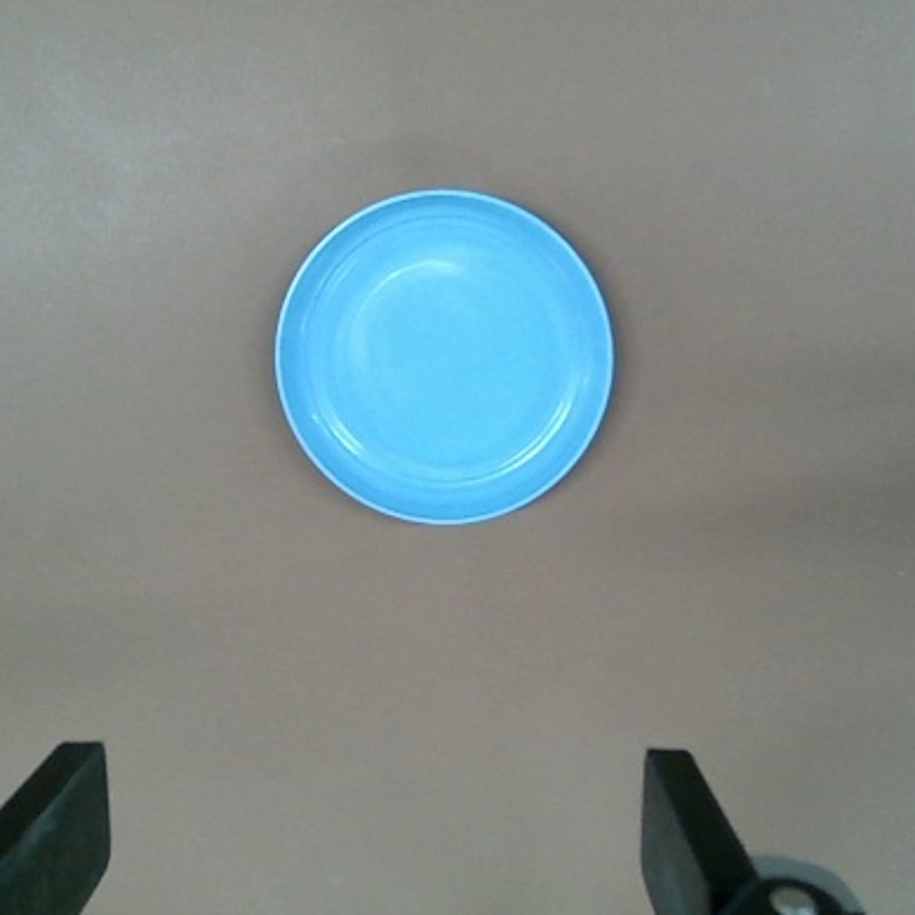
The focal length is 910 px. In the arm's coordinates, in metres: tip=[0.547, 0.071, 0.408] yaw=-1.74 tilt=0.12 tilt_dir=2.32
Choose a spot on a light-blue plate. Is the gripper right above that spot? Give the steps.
Light-blue plate: at (445, 354)
Going straight down, the gripper lands at: (468, 392)
Offset right in the picture ≈ -0.014 m
Offset up in the picture ≈ 0.023 m
Picture right, in the arm's axes = (cos(yaw), sin(yaw)) = (cos(-1.74), sin(-1.74)) = (-0.168, -0.986)
Picture up, in the arm's axes = (-sin(yaw), cos(yaw)) = (0.986, -0.168)
Move = offset right × picture right + offset up × picture up = -0.014 × (-0.168, -0.986) + 0.023 × (0.986, -0.168) = (0.025, 0.010) m
Goal = tip + move = (0.547, 0.071) + (0.025, 0.010) = (0.572, 0.081) m
Distance to move = √(0.025² + 0.010²) = 0.027 m
Lined up (within 0.02 m)? 0.027 ≥ 0.02, so no
